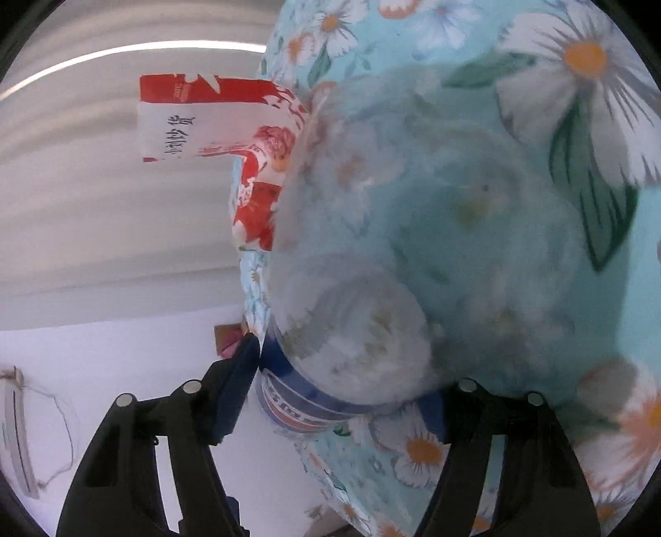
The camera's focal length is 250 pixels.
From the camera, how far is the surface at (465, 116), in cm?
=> 6.9
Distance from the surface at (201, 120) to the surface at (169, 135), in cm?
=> 2.6
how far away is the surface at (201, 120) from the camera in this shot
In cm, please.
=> 12.5
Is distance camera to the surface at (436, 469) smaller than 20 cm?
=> yep
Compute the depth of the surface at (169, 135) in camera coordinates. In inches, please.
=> 5.0
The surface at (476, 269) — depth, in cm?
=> 7.7
